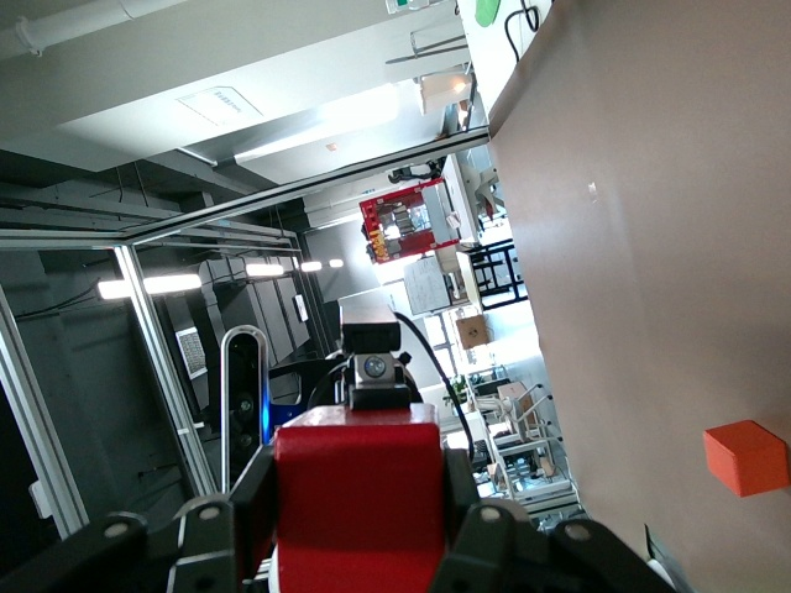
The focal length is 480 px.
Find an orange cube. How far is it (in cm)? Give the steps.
Position in the image: (745, 456)
Edge pixels: (741, 422), (756, 494)
Span in the image = sqrt((756 - 741)^2 + (494 - 422)^2) = 74 px
Actual span: about 7.0 cm
Distance = focal length * actual span / span in the image = 480 * 7.0 / 74 = 45.4 cm
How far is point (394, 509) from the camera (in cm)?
13.7
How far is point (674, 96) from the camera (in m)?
0.485
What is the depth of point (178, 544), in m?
0.108
